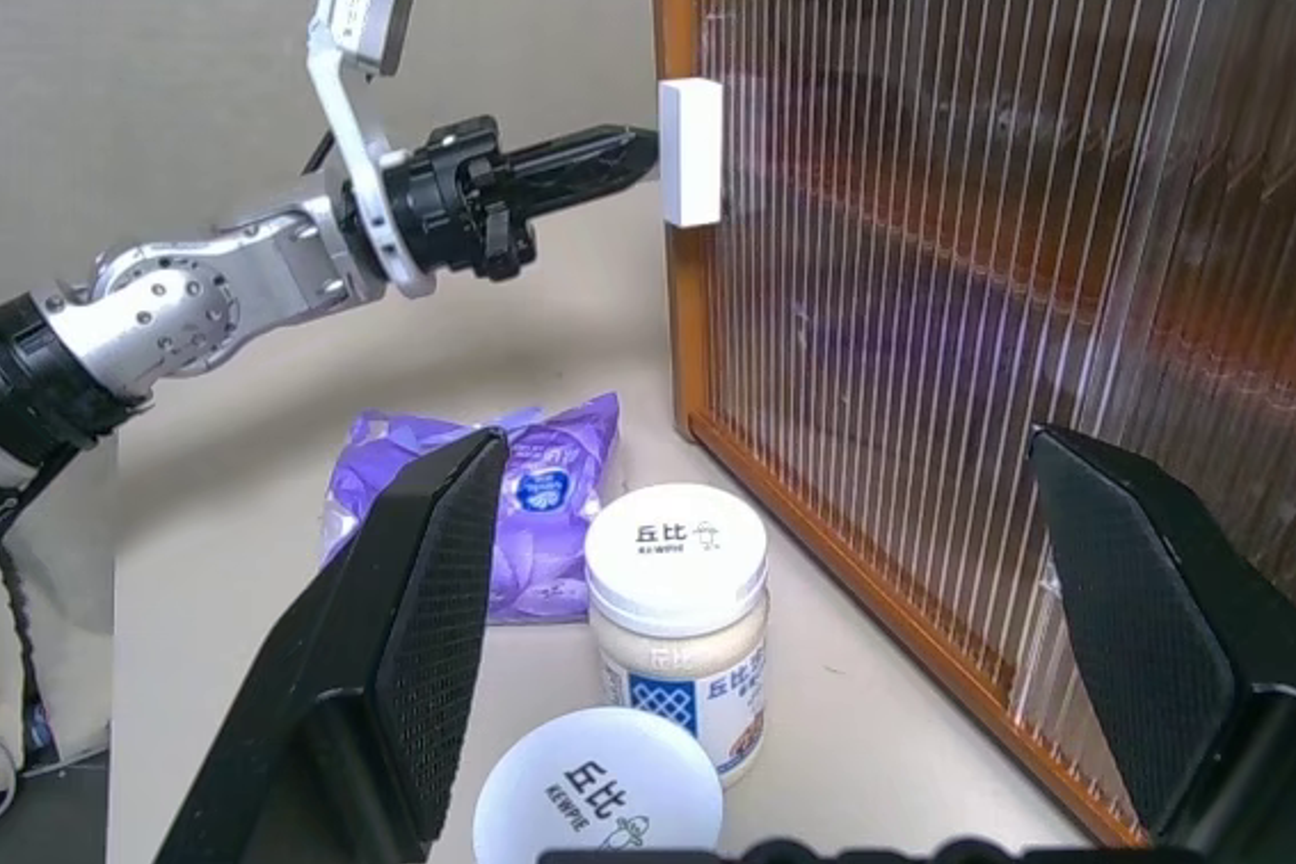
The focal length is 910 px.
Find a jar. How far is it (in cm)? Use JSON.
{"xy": [675, 549], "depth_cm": 24.3}
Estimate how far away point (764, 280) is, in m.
0.33
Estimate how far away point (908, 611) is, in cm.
30.1
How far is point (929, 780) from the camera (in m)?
0.27
